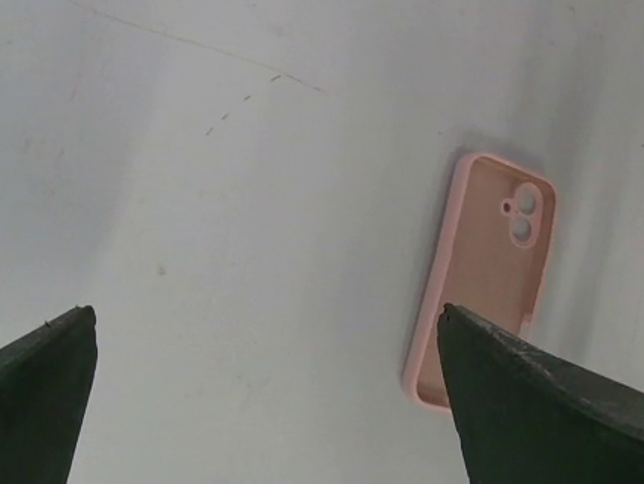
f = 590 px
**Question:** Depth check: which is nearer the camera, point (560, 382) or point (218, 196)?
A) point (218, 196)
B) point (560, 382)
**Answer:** B)

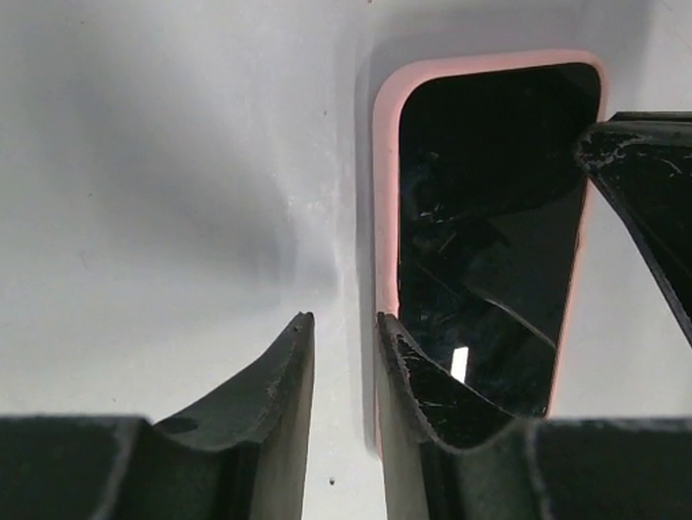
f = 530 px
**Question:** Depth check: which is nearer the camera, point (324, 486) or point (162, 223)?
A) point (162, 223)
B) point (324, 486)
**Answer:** A)

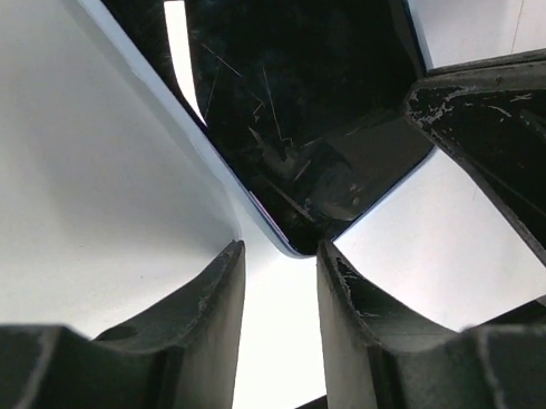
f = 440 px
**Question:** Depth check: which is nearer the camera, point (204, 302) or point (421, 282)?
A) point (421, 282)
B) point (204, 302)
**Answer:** B)

